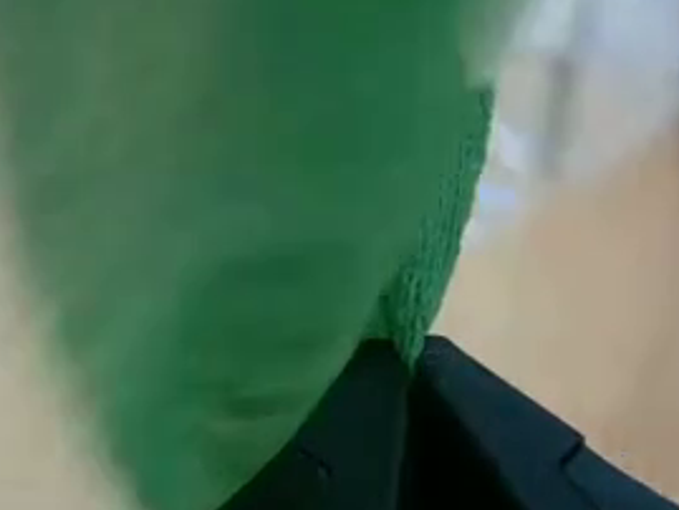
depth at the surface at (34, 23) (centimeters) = 21.1
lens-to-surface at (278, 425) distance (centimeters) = 14.2
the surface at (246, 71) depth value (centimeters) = 20.1
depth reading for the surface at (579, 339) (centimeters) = 16.5
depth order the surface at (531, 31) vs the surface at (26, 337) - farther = surface at (531, 31)
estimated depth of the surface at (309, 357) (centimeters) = 15.1
